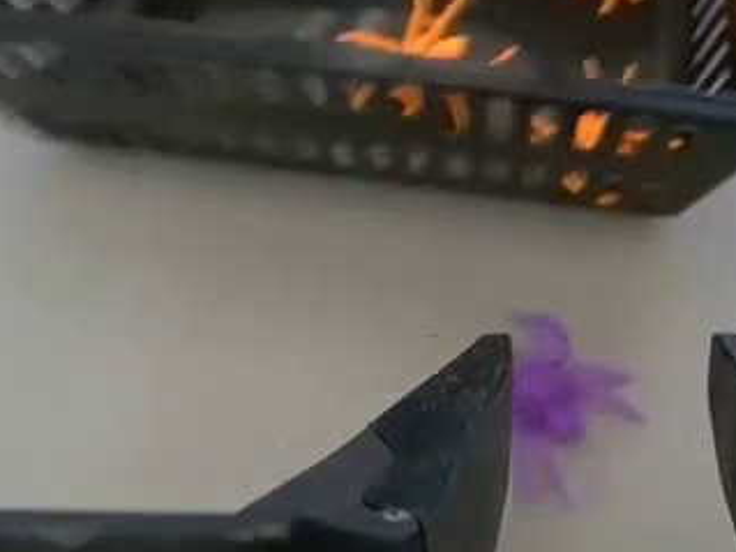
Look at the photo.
- Which is nearer to the camera, would you say: pixel [58, 33] or pixel [439, 232]?
- Should be pixel [58, 33].
- Which is nearer to the camera, would you say: pixel [377, 63] or pixel [506, 292]?
- Should be pixel [377, 63].
- Which is nearer to the camera, would you say: pixel [28, 169] or pixel [86, 400]?
- Should be pixel [86, 400].
